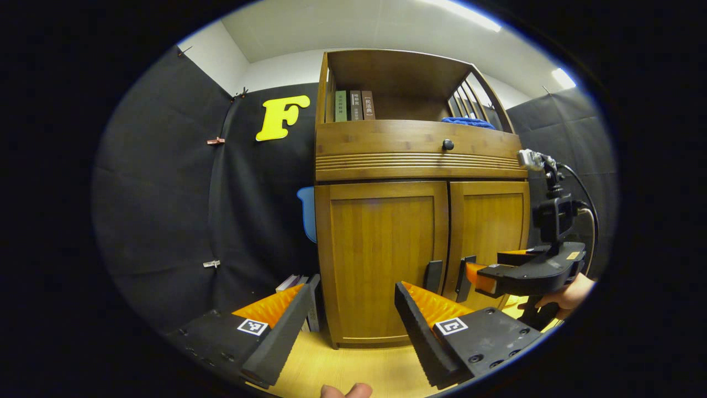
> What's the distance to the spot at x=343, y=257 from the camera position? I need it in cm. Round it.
I'd estimate 36 centimeters.
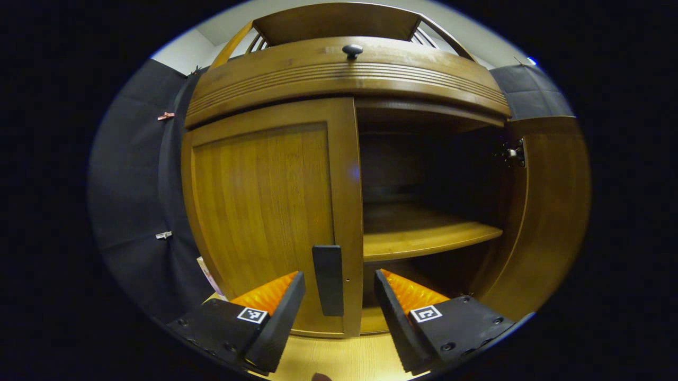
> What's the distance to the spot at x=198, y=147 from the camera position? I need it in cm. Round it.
I'd estimate 18 centimeters.
